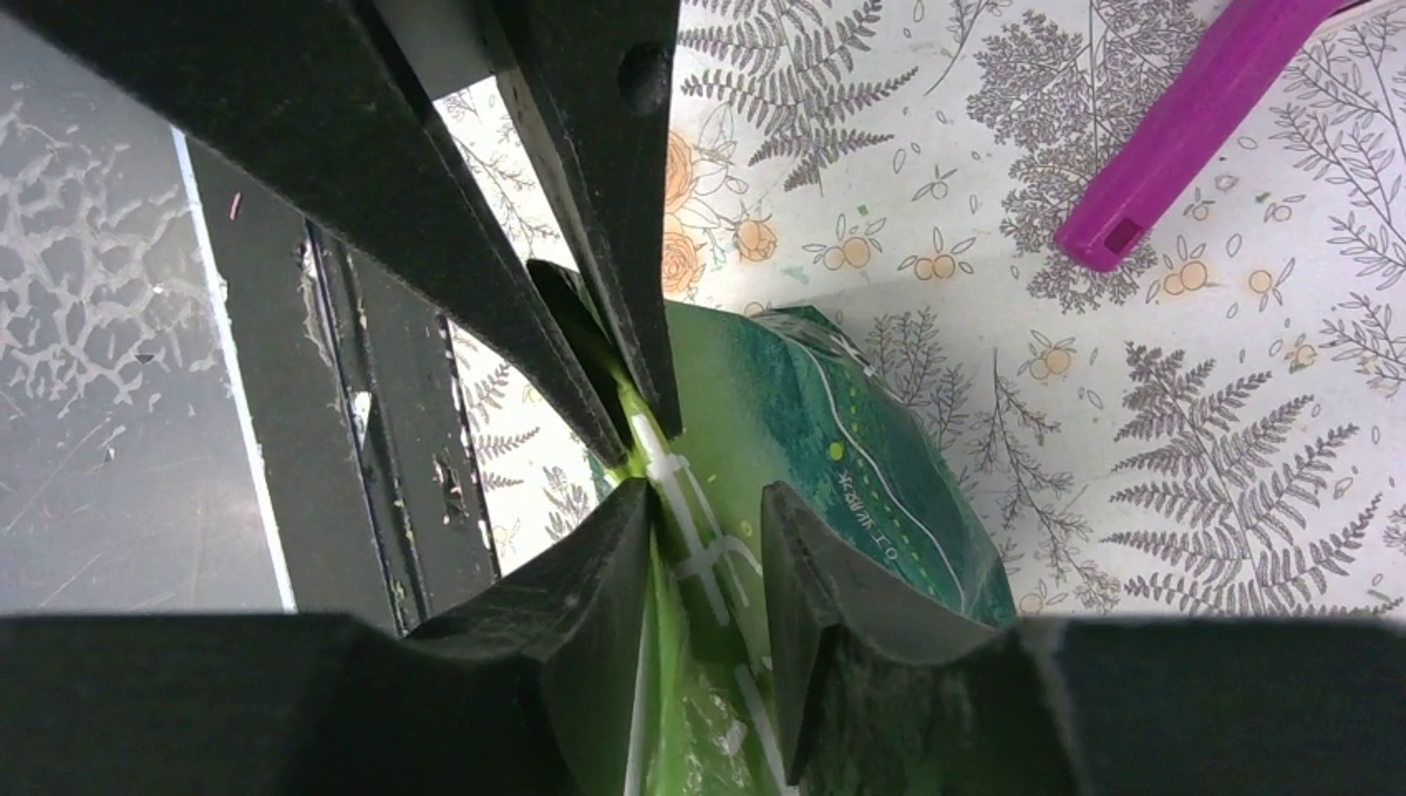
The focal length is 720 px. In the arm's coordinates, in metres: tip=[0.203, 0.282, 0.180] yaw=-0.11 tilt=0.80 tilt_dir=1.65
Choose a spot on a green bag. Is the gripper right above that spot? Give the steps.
Green bag: at (793, 415)
Going straight down, the gripper lands at: (706, 494)
Error right in the image ≈ 0.015 m
Error up in the image ≈ 0.013 m
Image right, in the arm's axes = (cos(yaw), sin(yaw)) = (cos(-0.11), sin(-0.11)) = (0.994, -0.110)
Image up, in the arm's axes = (-sin(yaw), cos(yaw)) = (0.110, 0.994)
Move = error right × image right + error up × image up = 0.015 × (0.994, -0.110) + 0.013 × (0.110, 0.994) = (0.016, 0.011) m
Target = tip + move = (0.203, 0.282) + (0.016, 0.011) = (0.219, 0.293) m
Distance to move = √(0.016² + 0.011²) = 0.019 m
Lined up (within 0.02 m)? 0.019 < 0.02, so yes
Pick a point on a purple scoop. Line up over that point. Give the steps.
Purple scoop: at (1247, 48)
Going straight down, the gripper lands at: (706, 494)
Error right in the image ≈ 0.159 m
Error up in the image ≈ 0.128 m
Image right, in the arm's axes = (cos(yaw), sin(yaw)) = (cos(-0.11), sin(-0.11)) = (0.994, -0.110)
Image up, in the arm's axes = (-sin(yaw), cos(yaw)) = (0.110, 0.994)
Move = error right × image right + error up × image up = 0.159 × (0.994, -0.110) + 0.128 × (0.110, 0.994) = (0.172, 0.110) m
Target = tip + move = (0.203, 0.282) + (0.172, 0.110) = (0.375, 0.392) m
Distance to move = √(0.172² + 0.110²) = 0.204 m
Lined up to begin with (within 0.02 m)? 0.204 ≥ 0.02, so no
